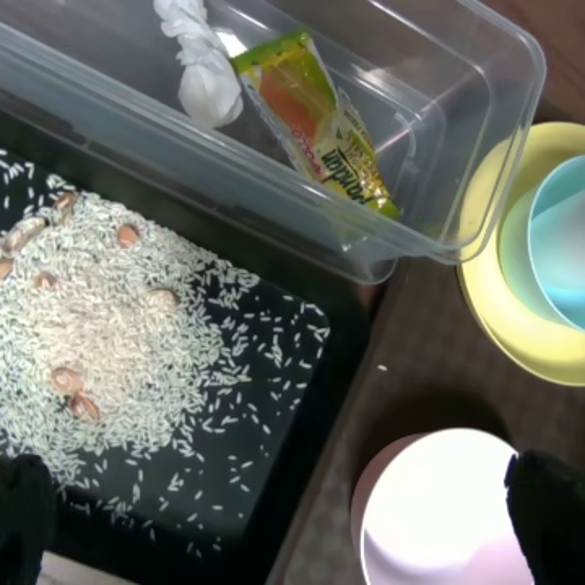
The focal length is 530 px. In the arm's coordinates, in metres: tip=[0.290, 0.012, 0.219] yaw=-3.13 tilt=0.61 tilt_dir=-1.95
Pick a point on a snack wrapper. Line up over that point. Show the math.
Snack wrapper: pixel (314, 130)
Spot straight below the gripper: (175, 386)
Error right in the picture ~ 0.079 m
Error up in the picture ~ 0.159 m
Picture right, in the arm's axes = (cos(yaw), sin(yaw)) = (cos(-3.13), sin(-3.13)) = (-1.000, -0.012)
Picture up, in the arm's axes = (-sin(yaw), cos(yaw)) = (0.012, -1.000)
Move = error right * picture right + error up * picture up = 0.079 * (-1.000, -0.012) + 0.159 * (0.012, -1.000) = (-0.077, -0.160) m
New position = tip + move = (0.290, 0.012) + (-0.077, -0.160) = (0.213, -0.148) m
Length of the move = sqrt((-0.077)**2 + (-0.160)**2) = 0.178 m
Lined up to begin with (within 0.02 m)? 0.178 >= 0.02, so no
